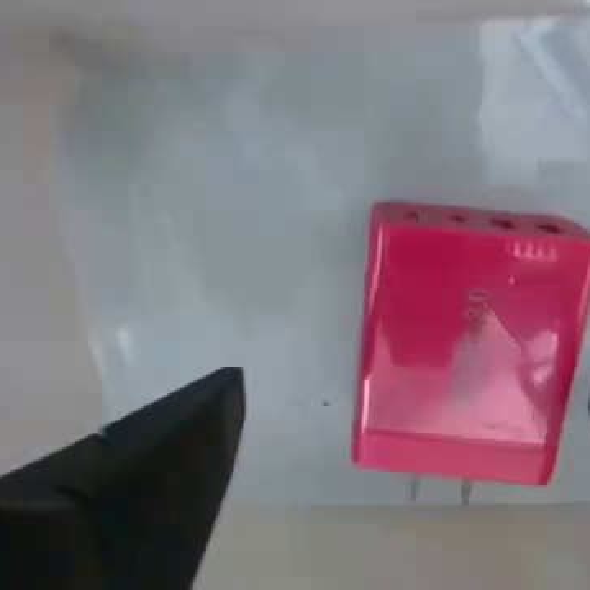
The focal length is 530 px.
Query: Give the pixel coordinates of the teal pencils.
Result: Not in this picture
Query: At which pixel can you see the red charger, and how far away, in centimeters?
Result: [476, 341], 10 cm
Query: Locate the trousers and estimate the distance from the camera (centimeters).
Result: Not in the image
